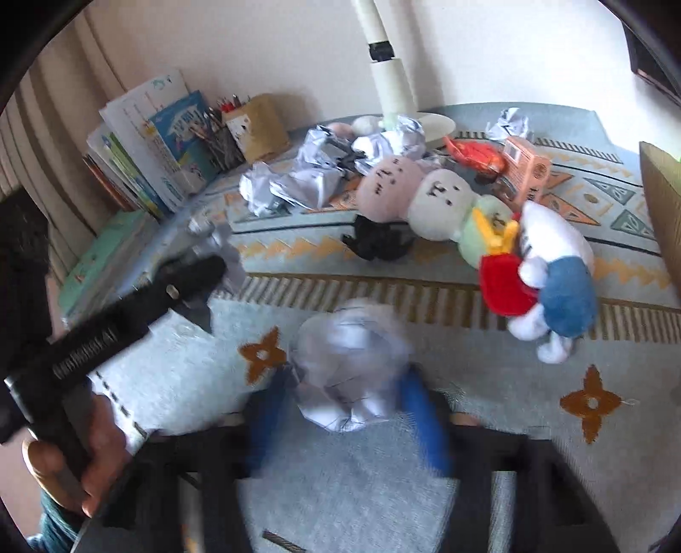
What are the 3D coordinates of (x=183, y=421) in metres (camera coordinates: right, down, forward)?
(-0.117, 0.087, 0.151)

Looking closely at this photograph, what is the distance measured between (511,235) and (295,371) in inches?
5.01

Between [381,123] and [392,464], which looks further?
[381,123]

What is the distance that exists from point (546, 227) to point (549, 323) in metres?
0.051

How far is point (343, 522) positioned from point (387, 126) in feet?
1.090

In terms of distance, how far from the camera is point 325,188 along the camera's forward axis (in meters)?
0.234

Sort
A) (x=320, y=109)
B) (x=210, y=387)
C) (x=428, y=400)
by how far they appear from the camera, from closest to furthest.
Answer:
(x=428, y=400) → (x=210, y=387) → (x=320, y=109)

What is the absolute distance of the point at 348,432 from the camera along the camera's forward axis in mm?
121

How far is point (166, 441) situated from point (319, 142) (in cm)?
27.4

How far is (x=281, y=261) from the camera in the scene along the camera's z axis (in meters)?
0.216

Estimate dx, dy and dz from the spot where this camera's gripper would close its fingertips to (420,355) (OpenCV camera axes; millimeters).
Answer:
(39, -8, 4)

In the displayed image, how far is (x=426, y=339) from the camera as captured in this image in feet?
0.451

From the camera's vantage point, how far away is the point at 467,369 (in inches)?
4.72

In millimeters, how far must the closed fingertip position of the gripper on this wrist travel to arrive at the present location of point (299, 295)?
78

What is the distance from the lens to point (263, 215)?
28.0 cm

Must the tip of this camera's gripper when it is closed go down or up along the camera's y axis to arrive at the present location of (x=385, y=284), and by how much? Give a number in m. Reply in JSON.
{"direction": "up", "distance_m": 0.048}

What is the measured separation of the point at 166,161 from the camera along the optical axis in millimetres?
376

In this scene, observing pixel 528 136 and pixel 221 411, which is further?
pixel 528 136

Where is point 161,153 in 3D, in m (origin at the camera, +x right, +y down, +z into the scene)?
(-0.356, -0.291, 0.360)

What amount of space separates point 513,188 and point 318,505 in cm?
23.9

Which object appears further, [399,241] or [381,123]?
[381,123]

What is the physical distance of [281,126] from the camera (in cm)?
38.7

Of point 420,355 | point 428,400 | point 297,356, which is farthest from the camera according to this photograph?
point 420,355

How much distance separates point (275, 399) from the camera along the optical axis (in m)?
0.093

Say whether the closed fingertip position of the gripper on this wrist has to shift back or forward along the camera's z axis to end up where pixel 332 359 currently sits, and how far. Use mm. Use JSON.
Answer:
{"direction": "back", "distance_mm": 21}

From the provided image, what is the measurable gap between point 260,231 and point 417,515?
27.1 cm

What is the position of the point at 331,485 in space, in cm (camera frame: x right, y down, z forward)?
(-0.6, 9.0, 10.6)
